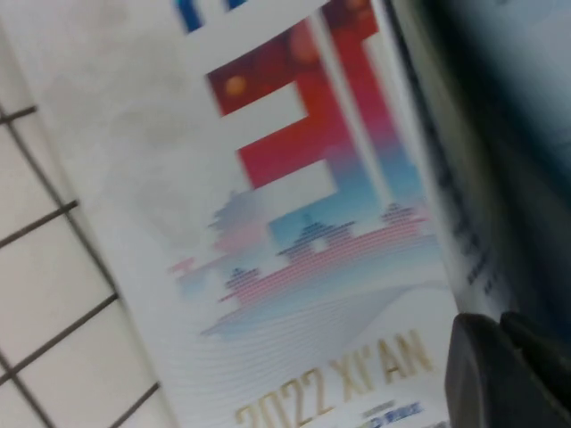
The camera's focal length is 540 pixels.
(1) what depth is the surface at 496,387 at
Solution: 0.082 m
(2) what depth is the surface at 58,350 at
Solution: 0.200 m
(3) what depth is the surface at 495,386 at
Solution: 0.083 m
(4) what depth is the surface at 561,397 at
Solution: 0.085 m
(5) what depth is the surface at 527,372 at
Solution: 0.087 m
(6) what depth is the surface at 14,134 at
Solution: 0.204 m
